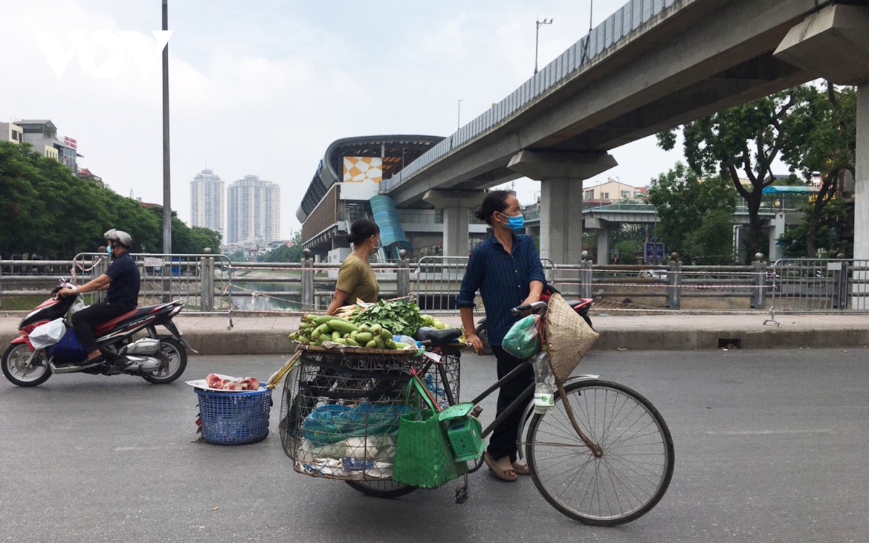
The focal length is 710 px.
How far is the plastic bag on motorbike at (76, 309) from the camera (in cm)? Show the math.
Edges: (84, 301), (65, 322)
Real span ~ 28.5 cm
Span in the image = sqrt((84 - 65)**2 + (322 - 301)**2) = 28 px
Depth = focal length * real span / span in the image = 710 * 28.5 / 28 = 722.7 cm
